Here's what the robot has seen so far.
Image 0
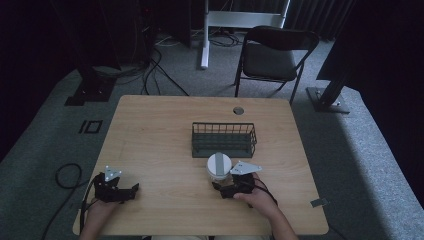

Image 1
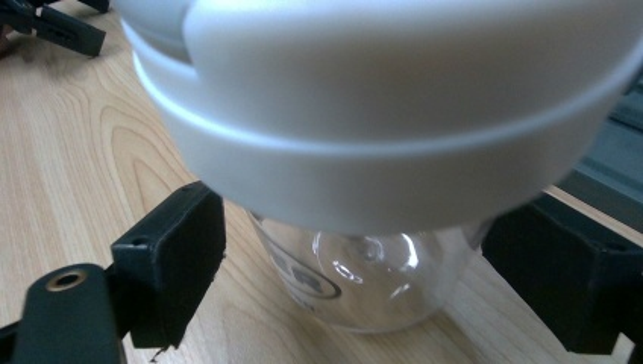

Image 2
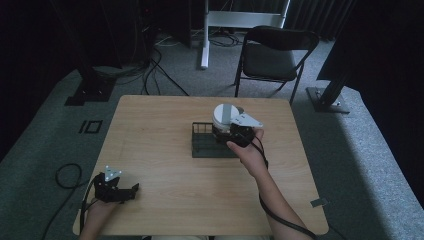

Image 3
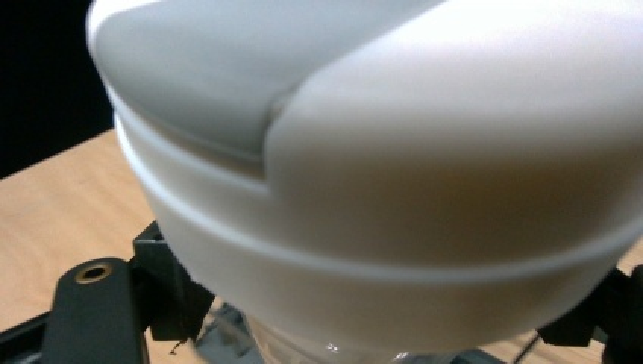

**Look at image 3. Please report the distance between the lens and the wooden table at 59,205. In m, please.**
0.354 m

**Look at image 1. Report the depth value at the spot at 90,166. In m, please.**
0.189 m

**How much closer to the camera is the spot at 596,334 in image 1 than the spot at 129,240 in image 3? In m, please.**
0.252 m

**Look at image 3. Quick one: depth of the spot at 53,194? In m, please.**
0.367 m

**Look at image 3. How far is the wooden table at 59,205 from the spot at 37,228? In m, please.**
0.033 m

